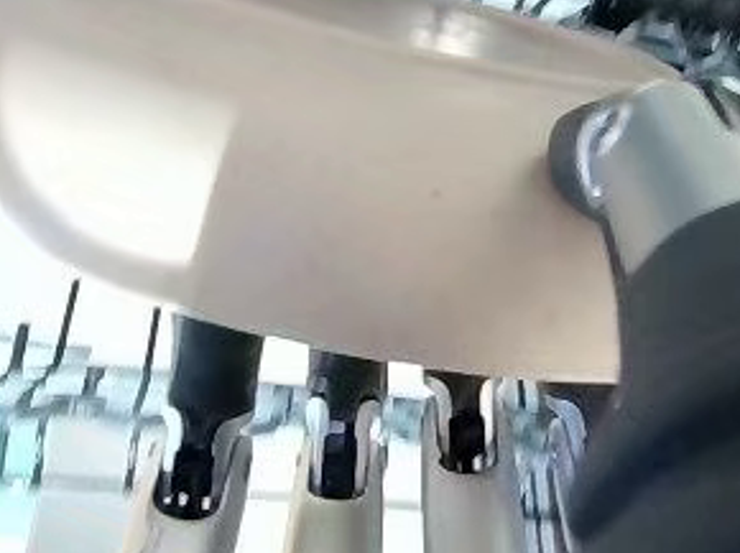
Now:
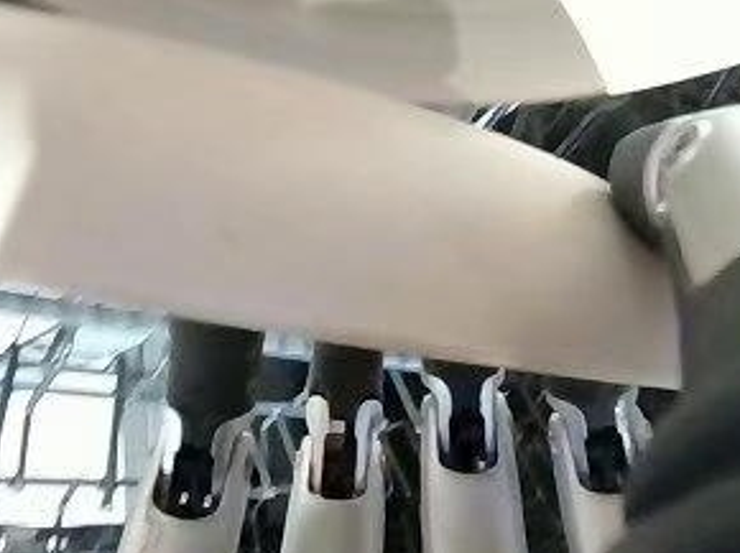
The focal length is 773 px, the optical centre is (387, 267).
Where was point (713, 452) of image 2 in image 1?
on the gripper
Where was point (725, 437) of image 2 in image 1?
on the gripper
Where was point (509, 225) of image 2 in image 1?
moved
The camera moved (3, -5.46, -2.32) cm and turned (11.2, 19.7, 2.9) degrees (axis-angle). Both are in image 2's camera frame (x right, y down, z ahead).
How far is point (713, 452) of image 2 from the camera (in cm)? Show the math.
Match in image 1: it moves with the camera, so can't triangulate
Estimated depth ≈ 5.2 cm
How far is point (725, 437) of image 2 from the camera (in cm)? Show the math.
Match in image 1: it moves with the camera, so can't triangulate
Estimated depth ≈ 5.1 cm
